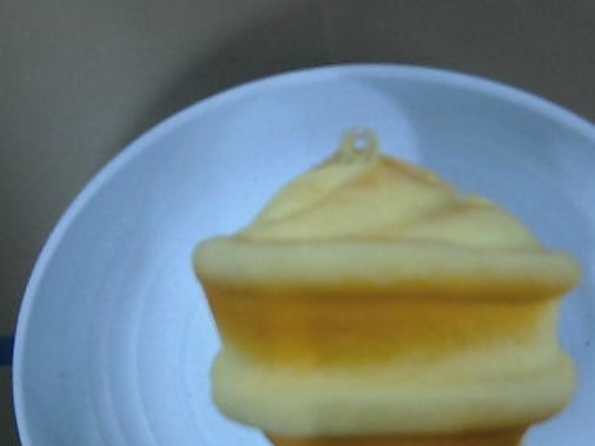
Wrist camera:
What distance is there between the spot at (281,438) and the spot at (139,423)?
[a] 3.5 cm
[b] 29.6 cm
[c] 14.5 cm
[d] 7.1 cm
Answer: [c]
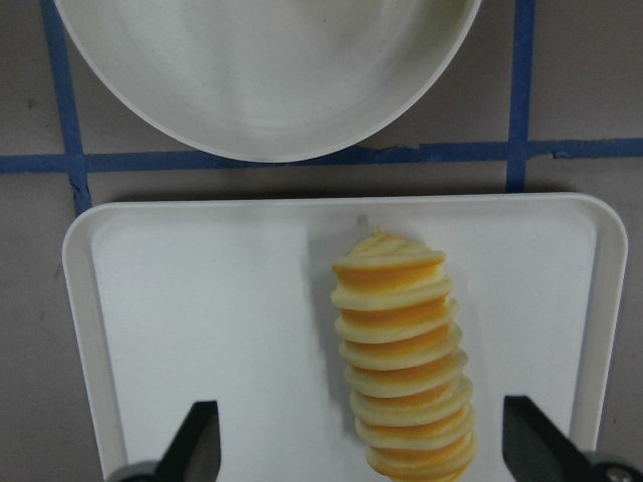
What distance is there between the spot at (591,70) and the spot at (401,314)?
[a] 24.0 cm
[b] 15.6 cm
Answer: [b]
